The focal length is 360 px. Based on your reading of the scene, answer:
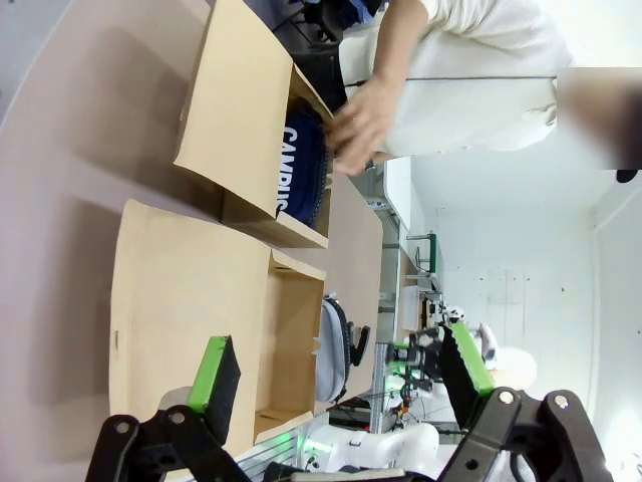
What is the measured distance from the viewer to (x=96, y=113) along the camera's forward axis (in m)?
0.287

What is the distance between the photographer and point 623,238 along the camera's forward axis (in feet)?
7.790

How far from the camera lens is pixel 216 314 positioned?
1.145ft

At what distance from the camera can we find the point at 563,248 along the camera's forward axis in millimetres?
3002

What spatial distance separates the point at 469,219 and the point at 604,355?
1.922 m

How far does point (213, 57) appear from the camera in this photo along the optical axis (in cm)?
29.7

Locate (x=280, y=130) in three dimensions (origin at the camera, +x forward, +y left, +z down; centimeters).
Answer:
(44.2, 5.1, -14.7)

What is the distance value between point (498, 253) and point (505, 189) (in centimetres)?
62.7

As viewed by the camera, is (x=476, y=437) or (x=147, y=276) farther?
(x=147, y=276)

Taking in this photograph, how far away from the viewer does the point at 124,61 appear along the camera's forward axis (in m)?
0.309

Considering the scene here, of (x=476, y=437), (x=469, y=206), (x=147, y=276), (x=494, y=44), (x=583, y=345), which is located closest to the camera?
(x=476, y=437)

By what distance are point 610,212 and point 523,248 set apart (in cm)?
97.2

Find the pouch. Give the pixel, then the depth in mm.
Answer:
(302, 170), 570 mm

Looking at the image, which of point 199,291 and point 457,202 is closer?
point 199,291

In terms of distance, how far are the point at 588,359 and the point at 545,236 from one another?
1.279 m

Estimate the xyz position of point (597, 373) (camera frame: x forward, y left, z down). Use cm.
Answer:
(248.0, -251.3, 115.1)

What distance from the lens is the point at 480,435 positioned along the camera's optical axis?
0.261ft

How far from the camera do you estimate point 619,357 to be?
219.5 cm
